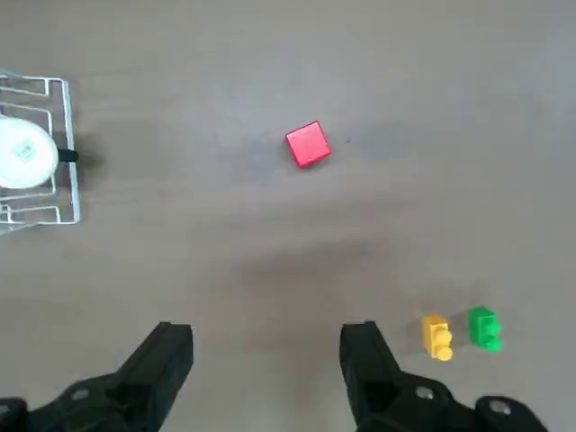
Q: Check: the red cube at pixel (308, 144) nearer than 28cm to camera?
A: No.
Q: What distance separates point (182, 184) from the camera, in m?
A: 0.574
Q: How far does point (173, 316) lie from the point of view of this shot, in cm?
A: 61.2
